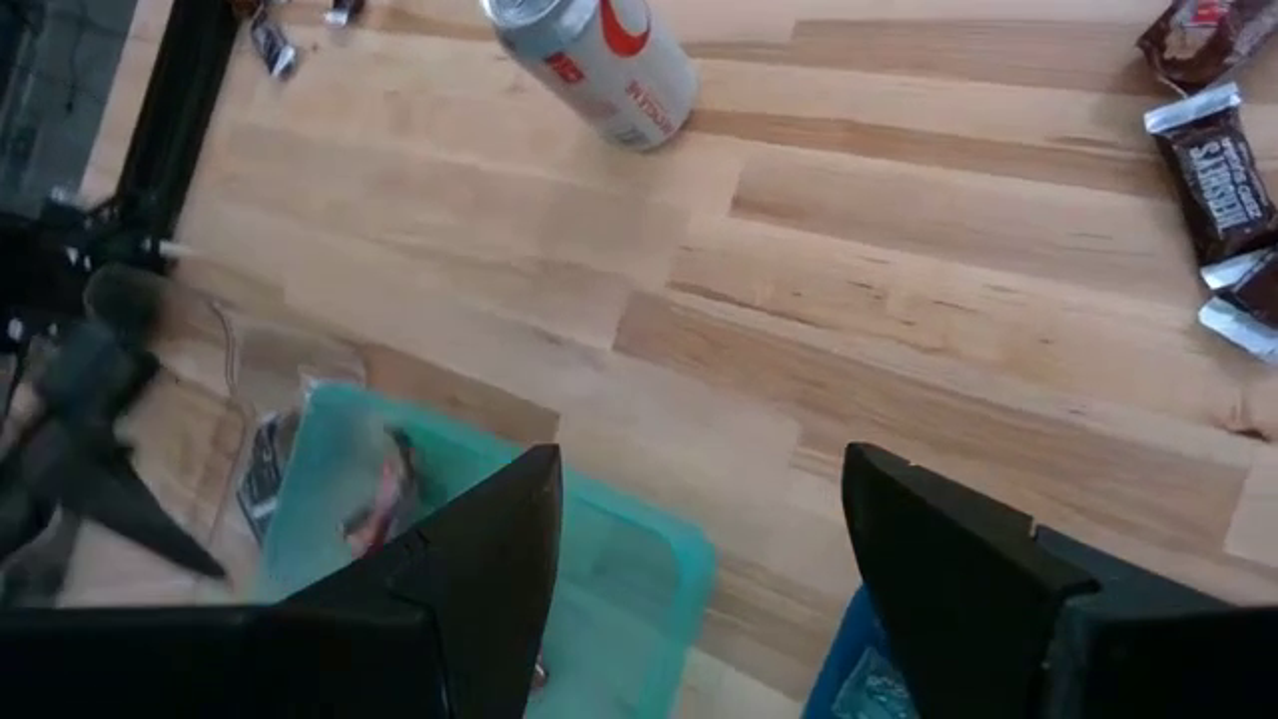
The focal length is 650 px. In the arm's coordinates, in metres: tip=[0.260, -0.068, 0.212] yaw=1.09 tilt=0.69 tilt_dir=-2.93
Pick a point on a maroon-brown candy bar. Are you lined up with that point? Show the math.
Maroon-brown candy bar: pixel (1195, 126)
Going straight down, the gripper lands at: (895, 465)
Offset right in the picture ≈ 0.124 m
Offset up in the picture ≈ 0.137 m
Picture right, in the arm's axes = (cos(yaw), sin(yaw)) = (cos(1.09), sin(1.09)) = (0.462, 0.887)
Picture up, in the arm's axes = (-sin(yaw), cos(yaw)) = (-0.887, 0.462)
Move = offset right × picture right + offset up × picture up = 0.124 × (0.462, 0.887) + 0.137 × (-0.887, 0.462) = (-0.064, 0.173) m
Target = tip + move = (0.260, -0.068) + (-0.064, 0.173) = (0.196, 0.105) m
Distance to move = √((-0.064)² + 0.173²) = 0.184 m
Lined up (within 0.02 m)? 0.184 ≥ 0.02, so no
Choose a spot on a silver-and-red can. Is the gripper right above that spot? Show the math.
Silver-and-red can: pixel (592, 46)
Going straight down, the gripper lands at: (895, 465)
Offset right in the picture ≈ -0.104 m
Offset up in the picture ≈ 0.182 m
Picture right, in the arm's axes = (cos(yaw), sin(yaw)) = (cos(1.09), sin(1.09)) = (0.462, 0.887)
Picture up, in the arm's axes = (-sin(yaw), cos(yaw)) = (-0.887, 0.462)
Move = offset right × picture right + offset up × picture up = -0.104 × (0.462, 0.887) + 0.182 × (-0.887, 0.462) = (-0.209, -0.008) m
Target = tip + move = (0.260, -0.068) + (-0.209, -0.008) = (0.051, -0.076) m
Distance to move = √((-0.209)² + (-0.008)²) = 0.209 m
Lined up (within 0.02 m)? 0.209 ≥ 0.02, so no
